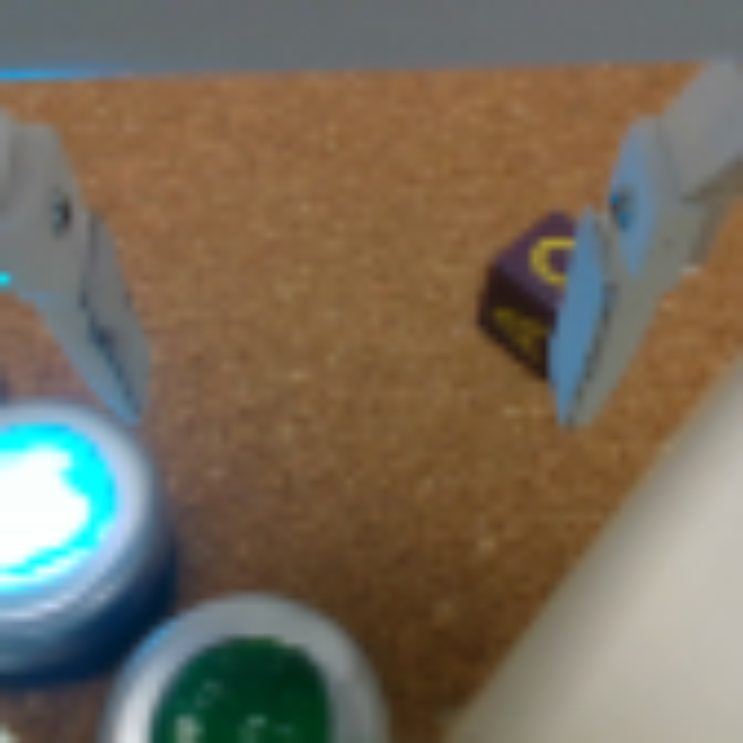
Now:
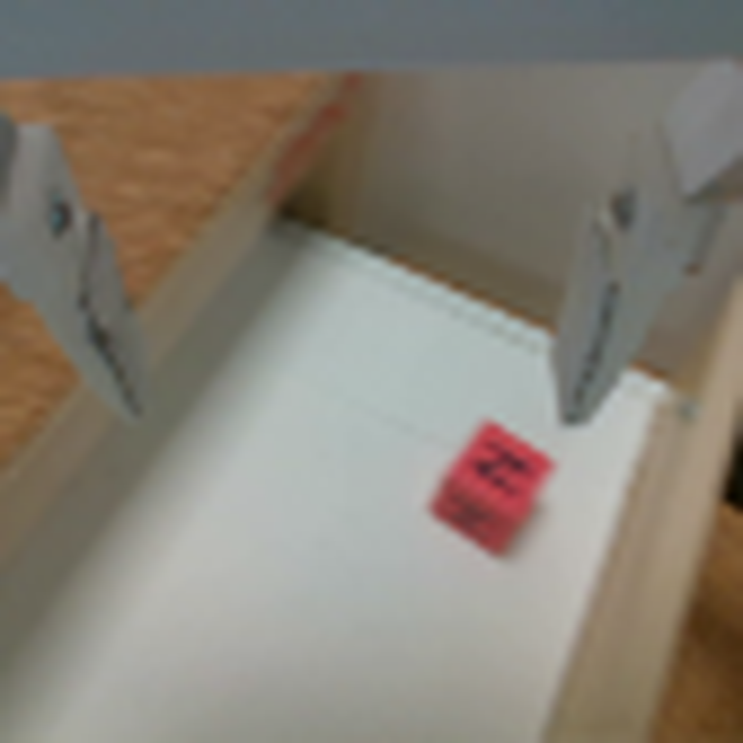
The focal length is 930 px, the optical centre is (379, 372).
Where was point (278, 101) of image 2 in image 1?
out of view
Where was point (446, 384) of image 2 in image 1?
out of view
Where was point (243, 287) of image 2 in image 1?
[686, 379]
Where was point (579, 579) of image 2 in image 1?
out of view
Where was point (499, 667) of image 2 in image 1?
out of view
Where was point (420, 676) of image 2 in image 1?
out of view
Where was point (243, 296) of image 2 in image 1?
[686, 389]
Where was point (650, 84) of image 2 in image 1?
out of view
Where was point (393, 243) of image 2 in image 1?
out of view
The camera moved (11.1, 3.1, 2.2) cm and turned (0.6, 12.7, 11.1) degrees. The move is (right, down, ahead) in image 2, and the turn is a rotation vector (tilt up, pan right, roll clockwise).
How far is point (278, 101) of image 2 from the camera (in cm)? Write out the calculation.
Same point in image 1: out of view, so can't triangulate
Estimated depth ≈ 36.7 cm
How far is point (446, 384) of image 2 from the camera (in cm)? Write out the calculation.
Same point in image 1: out of view, so can't triangulate
Estimated depth ≈ 43.7 cm
